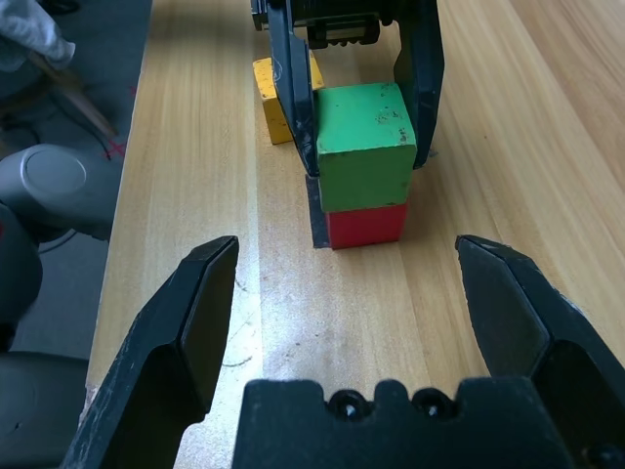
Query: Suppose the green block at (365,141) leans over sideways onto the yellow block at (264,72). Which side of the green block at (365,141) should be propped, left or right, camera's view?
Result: left
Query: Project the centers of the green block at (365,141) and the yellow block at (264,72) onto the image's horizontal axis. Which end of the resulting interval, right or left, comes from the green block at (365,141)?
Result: right
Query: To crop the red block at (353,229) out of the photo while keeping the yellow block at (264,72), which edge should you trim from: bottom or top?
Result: bottom
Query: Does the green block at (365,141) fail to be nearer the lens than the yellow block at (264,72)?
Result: no
